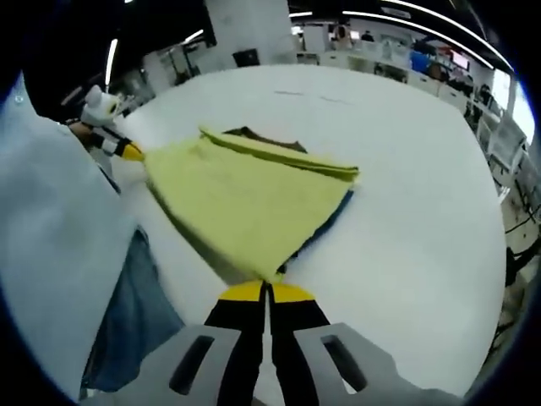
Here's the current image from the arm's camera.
Question: how far away is the spot at pixel [208, 288] from the camera in this shot
Answer: It's roughly 171 mm from the lens.

Question: how far away is the dark blue template at pixel [325, 227] from the camera in this shot
Answer: It's roughly 192 mm from the lens.

Question: how far away is the spot at pixel [382, 259] from the camera in this shot
Answer: It's roughly 154 mm from the lens.

Question: how far away is the spot at pixel [151, 266] from the camera in this shot
Answer: It's roughly 176 mm from the lens.

Question: how far away is the spot at pixel [230, 125] from the camera in this shot
Answer: It's roughly 405 mm from the lens.

